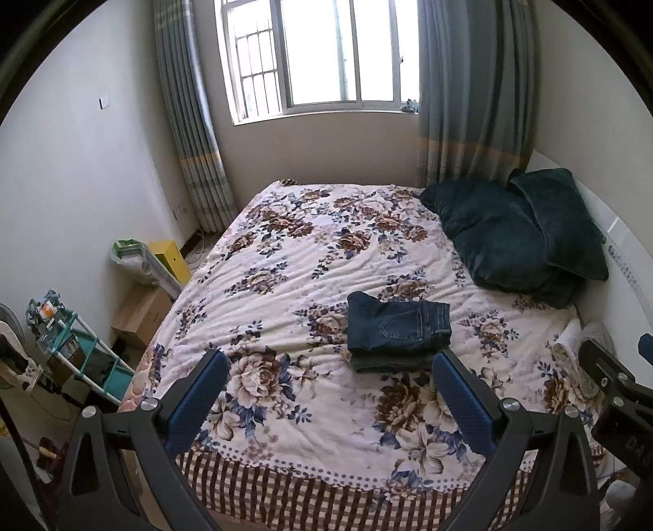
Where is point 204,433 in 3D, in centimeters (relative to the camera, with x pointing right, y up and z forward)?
(-34.6, -44.1, 52.9)

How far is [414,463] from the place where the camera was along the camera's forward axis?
0.46 m

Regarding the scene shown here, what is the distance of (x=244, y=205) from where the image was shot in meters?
2.14

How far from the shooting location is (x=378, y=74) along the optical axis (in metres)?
1.32

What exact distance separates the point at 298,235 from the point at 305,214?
20.0 centimetres

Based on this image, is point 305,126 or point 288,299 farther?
point 305,126

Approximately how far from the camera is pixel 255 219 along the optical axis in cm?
136.2

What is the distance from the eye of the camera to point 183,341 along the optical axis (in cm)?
78.0

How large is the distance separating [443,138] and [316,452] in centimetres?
174.4

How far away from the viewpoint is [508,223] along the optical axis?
2.727ft

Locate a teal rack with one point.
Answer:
(90, 355)

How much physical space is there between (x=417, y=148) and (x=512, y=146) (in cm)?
70.9

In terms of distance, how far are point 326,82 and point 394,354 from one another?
5.954 ft

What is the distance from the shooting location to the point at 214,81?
1349mm

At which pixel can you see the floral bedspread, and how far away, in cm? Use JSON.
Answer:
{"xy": [286, 266], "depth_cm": 103.1}

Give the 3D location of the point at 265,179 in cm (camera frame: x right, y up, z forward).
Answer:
(-52.6, 80.4, 193.8)

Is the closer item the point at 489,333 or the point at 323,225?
the point at 489,333

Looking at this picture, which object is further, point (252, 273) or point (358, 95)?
point (358, 95)

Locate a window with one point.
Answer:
[318, 57]

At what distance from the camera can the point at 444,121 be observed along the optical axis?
1.25m
